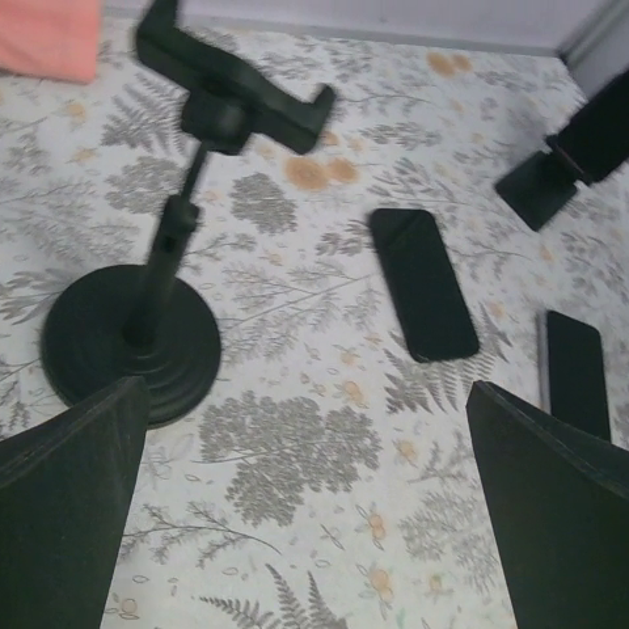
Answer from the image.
Does the phone seen at x=429, y=304 appear on the right-hand side relative to the gripper? Yes or no?
Answer: yes
How far ahead of the fingertips, in the direction they point, is the phone seen at x=429, y=304?
Answer: 0.239 metres
